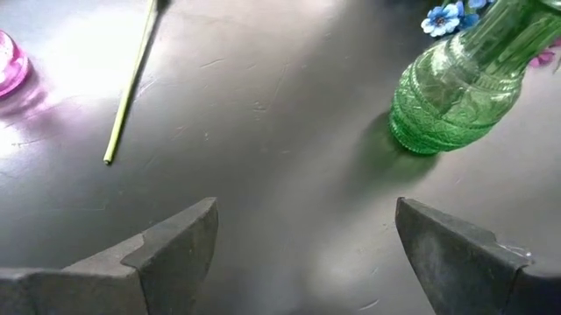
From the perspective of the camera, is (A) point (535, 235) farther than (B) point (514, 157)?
No

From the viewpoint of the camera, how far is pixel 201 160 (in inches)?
8.58

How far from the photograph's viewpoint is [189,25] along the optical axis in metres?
0.279

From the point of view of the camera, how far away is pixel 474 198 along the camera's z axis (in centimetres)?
22.8

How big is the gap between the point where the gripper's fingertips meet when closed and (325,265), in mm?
102

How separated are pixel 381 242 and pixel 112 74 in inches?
10.22

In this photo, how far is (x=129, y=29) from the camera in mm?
269

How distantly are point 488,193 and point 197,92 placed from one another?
10.15 inches

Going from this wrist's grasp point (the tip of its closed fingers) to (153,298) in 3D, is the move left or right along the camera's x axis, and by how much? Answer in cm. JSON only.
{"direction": "left", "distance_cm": 3.9}

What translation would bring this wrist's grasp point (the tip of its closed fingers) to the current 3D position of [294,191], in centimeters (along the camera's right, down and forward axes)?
(-0.1, 0.4, 10.5)

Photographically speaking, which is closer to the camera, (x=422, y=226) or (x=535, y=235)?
(x=422, y=226)

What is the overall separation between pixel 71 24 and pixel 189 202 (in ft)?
0.707

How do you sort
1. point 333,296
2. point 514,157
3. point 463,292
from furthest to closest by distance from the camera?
point 514,157, point 333,296, point 463,292

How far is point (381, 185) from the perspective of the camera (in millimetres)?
224

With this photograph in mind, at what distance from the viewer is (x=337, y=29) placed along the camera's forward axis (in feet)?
0.977

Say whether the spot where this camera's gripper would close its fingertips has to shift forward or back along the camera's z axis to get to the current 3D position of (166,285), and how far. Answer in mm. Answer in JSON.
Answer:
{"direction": "back", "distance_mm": 41}

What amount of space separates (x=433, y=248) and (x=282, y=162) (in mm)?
149

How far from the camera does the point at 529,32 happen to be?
0.460 ft

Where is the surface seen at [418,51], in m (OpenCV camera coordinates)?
(0.142, -0.114, 0.295)

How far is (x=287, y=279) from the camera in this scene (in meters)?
0.188

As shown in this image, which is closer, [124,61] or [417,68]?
[417,68]

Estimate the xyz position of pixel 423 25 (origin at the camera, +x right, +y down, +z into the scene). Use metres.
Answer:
(0.155, -0.148, 0.310)

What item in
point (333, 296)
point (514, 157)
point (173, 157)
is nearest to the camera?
point (333, 296)

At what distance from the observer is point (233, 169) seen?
0.218 metres

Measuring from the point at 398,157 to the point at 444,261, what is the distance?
169mm

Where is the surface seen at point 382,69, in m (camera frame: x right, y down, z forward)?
(0.098, -0.090, 0.279)

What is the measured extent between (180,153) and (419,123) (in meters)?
0.180
